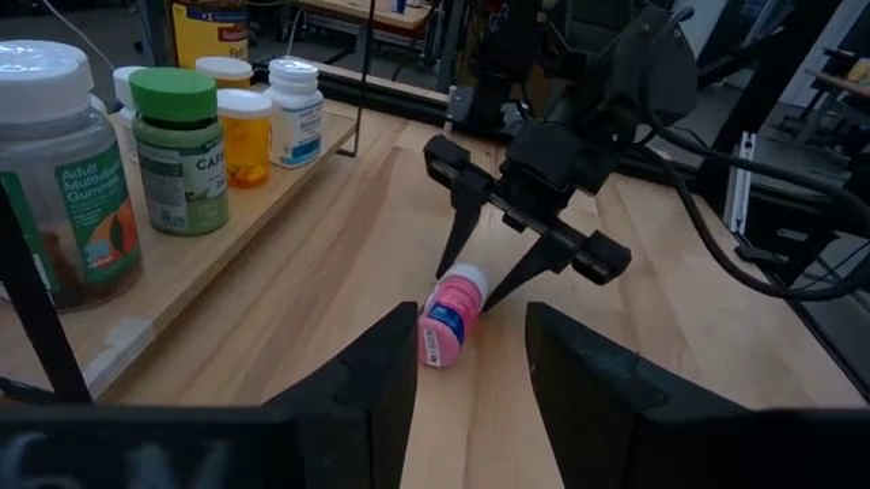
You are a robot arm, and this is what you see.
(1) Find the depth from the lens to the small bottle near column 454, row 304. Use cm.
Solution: About 29.5 centimeters.
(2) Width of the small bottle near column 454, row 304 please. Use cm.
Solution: The small bottle near column 454, row 304: about 3.5 centimeters.
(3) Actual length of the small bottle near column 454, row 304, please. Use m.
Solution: Estimated 0.080 meters.
